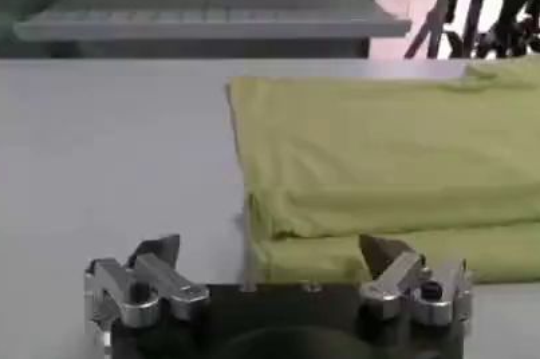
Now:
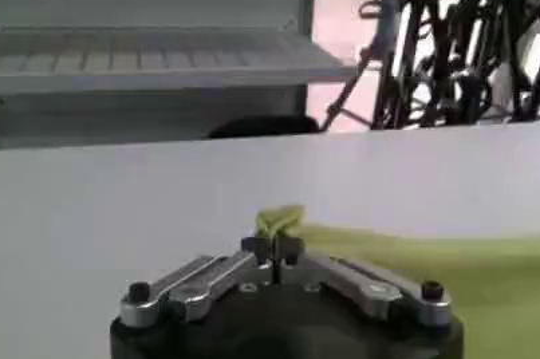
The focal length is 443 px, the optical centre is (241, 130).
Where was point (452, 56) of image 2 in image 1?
[523, 16]
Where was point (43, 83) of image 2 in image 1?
[123, 32]
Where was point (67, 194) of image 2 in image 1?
[128, 85]
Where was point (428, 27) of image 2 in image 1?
out of view
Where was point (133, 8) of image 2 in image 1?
out of view
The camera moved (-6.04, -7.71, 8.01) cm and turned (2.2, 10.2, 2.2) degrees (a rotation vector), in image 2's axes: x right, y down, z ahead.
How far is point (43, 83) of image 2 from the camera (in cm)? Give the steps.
Match in image 1: (123, 32)
Lens distortion: small
Corrected for the turn = (123, 32) rotated by (-2.2, -10.2, -2.2) degrees = (31, 50)
Parallax in y = 50 - 83 = -33 px
Pixels from centre = 50 - 130 = -80 px
Depth = (focal length * move down - pixels from centre * move ahead) / parallax = (443 * (-7.71) - (-80) * 8.01) / (-33) = (-3415.53 - (-640.8)) / (-33) = -2774.73 / (-33) = 84.1 cm
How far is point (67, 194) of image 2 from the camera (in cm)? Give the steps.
Match in image 1: (128, 85)
Lens distortion: small
Corrected for the turn = (128, 85) rotated by (-2.2, -10.2, -2.2) degrees = (38, 106)
Parallax in y = 106 - 194 = -88 px
Pixels from centre = 106 - 130 = -24 px
Depth = (focal length * move down - pixels from centre * move ahead) / parallax = (443 * (-7.71) - (-24) * 8.01) / (-88) = (-3415.53 - (-192.24)) / (-88) = -3223.29 / (-88) = 36.6 cm
